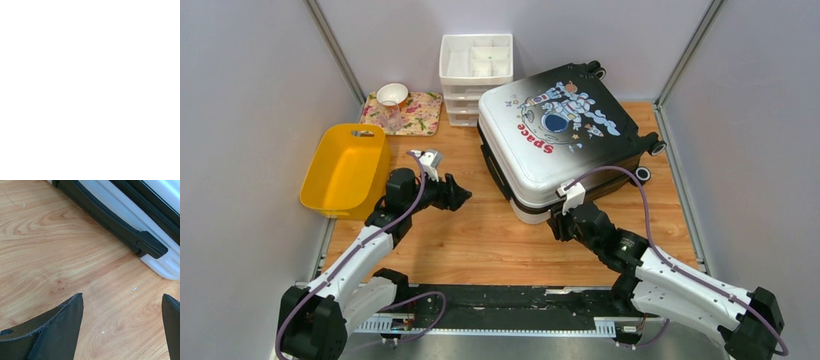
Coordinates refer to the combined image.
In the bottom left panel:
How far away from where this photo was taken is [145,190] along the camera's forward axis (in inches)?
7.84

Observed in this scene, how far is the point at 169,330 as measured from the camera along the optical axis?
114mm

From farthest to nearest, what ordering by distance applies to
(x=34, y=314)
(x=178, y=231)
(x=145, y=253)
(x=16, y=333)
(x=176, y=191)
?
1. (x=145, y=253)
2. (x=34, y=314)
3. (x=178, y=231)
4. (x=176, y=191)
5. (x=16, y=333)

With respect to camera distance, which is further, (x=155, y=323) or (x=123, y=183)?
(x=155, y=323)

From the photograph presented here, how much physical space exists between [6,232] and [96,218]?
131 millimetres

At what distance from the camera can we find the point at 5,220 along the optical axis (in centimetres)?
28.9

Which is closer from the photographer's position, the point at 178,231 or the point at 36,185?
the point at 178,231

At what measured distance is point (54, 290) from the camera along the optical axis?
10.96 inches

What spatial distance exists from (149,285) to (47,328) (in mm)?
268

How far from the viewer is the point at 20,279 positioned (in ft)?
0.891

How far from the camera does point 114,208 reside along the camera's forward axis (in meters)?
0.251

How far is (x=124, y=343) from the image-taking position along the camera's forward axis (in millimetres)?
281

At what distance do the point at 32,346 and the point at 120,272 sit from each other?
0.840 feet

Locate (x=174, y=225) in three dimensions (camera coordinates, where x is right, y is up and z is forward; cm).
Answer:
(10.1, 5.3, 20.6)

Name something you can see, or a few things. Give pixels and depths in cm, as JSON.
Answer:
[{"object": "black side handle", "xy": [110, 218], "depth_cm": 24.7}]

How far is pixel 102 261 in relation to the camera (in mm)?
311

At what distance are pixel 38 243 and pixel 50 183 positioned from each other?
0.356 feet

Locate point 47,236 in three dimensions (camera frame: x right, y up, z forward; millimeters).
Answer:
(-63, 52, 299)
